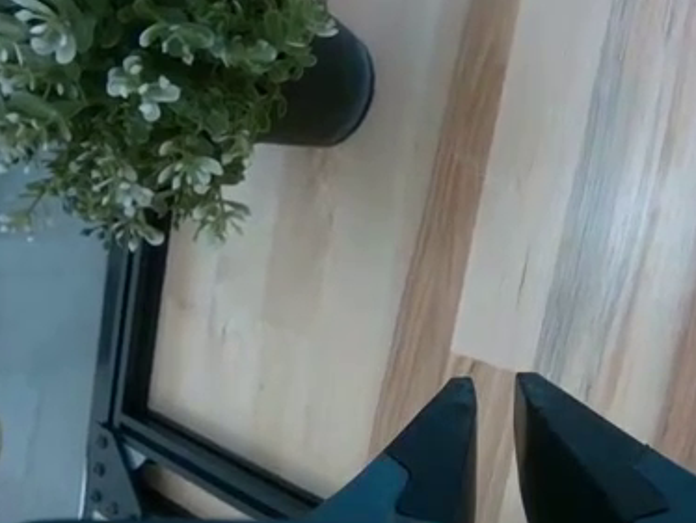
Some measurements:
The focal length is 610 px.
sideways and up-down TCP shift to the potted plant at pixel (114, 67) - Left by 10 cm and up by 6 cm.
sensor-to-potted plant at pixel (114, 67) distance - 17 cm.
